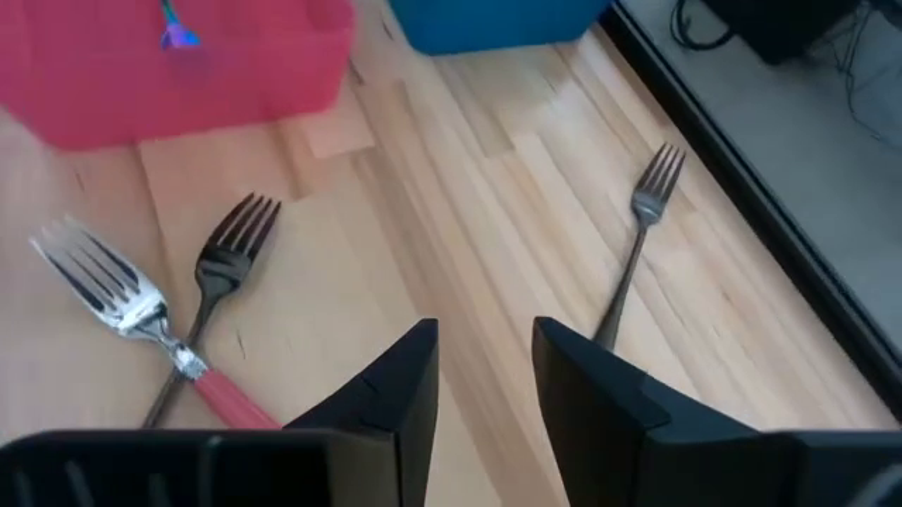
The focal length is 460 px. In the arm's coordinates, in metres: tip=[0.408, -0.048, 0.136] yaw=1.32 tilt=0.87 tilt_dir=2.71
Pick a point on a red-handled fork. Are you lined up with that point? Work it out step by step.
Red-handled fork: at (124, 307)
Going straight down, the gripper lands at: (408, 420)
Offset right in the image ≈ -0.144 m
Offset up in the image ≈ 0.046 m
Image right, in the arm's axes = (cos(yaw), sin(yaw)) = (cos(1.32), sin(1.32)) = (0.248, 0.969)
Image up, in the arm's axes = (-sin(yaw), cos(yaw)) = (-0.969, 0.248)
Move = offset right × image right + offset up × image up = -0.144 × (0.248, 0.969) + 0.046 × (-0.969, 0.248) = (-0.080, -0.128) m
Goal = tip + move = (0.408, -0.048) + (-0.080, -0.128) = (0.328, -0.176) m
Distance to move = √((-0.080)² + (-0.128)²) = 0.151 m
Lined up (within 0.02 m)? 0.151 ≥ 0.02, so no
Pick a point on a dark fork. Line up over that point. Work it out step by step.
Dark fork: at (233, 245)
Going straight down, the gripper lands at: (408, 420)
Offset right in the image ≈ -0.099 m
Offset up in the image ≈ 0.081 m
Image right, in the arm's axes = (cos(yaw), sin(yaw)) = (cos(1.32), sin(1.32)) = (0.248, 0.969)
Image up, in the arm's axes = (-sin(yaw), cos(yaw)) = (-0.969, 0.248)
Move = offset right × image right + offset up × image up = -0.099 × (0.248, 0.969) + 0.081 × (-0.969, 0.248) = (-0.103, -0.076) m
Goal = tip + move = (0.408, -0.048) + (-0.103, -0.076) = (0.305, -0.124) m
Distance to move = √((-0.103)² + (-0.076)²) = 0.128 m
Lined up to begin with (within 0.02 m)? 0.128 ≥ 0.02, so no
